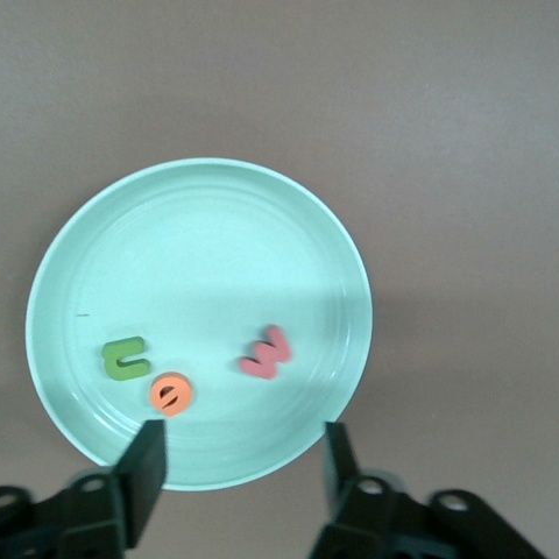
Q1. how far to strafe and how far to raise or lower to aim at the blue plate near (197, 253)
A1. 1.4 inches left, 2.5 inches up.

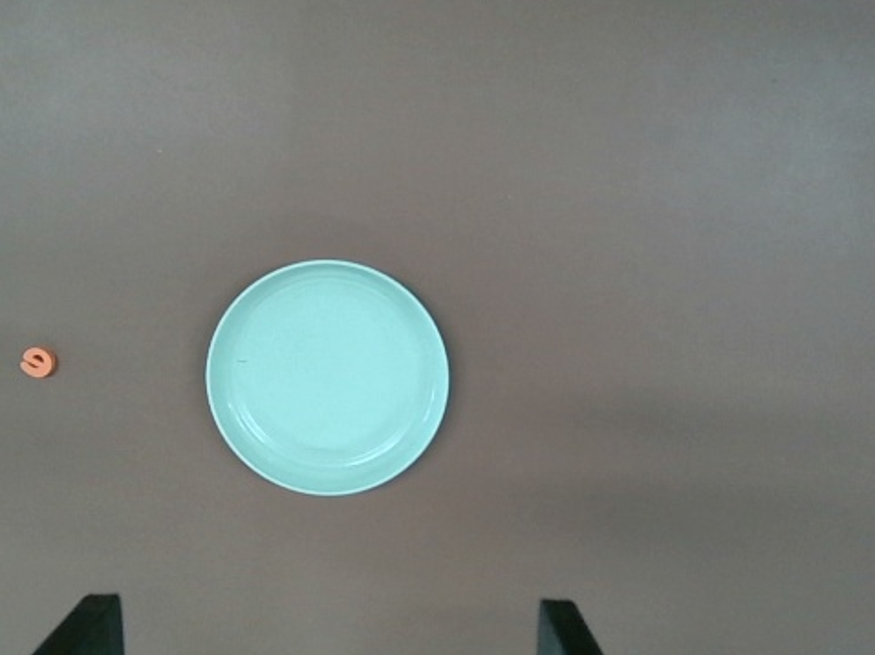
Q2. how far to strafe and how far to raise or lower to aim at the blue plate near (328, 363)
A2. 1.2 inches left, 0.2 inches up.

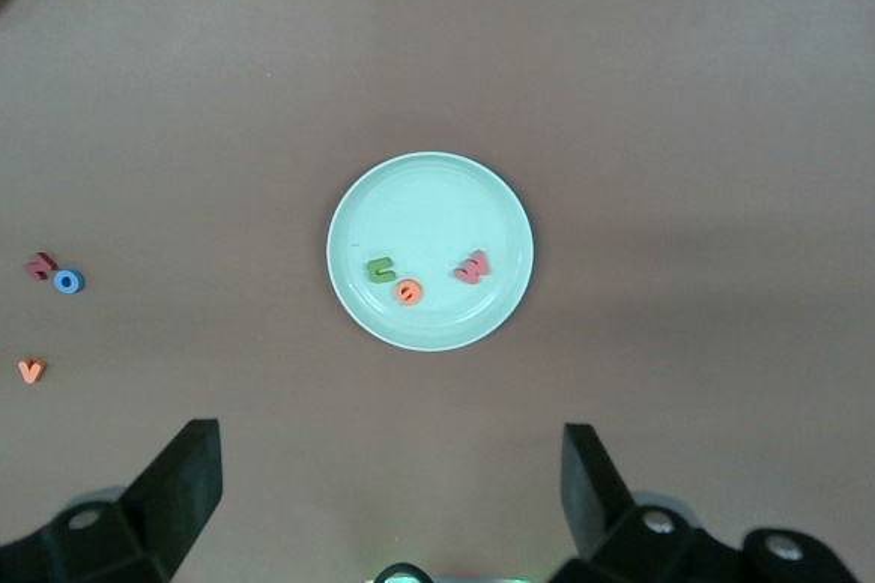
Q3. how far to strafe and how far to raise or lower to aim at the blue plate near (426, 208)
A3. 0.2 inches right, 1.1 inches up.

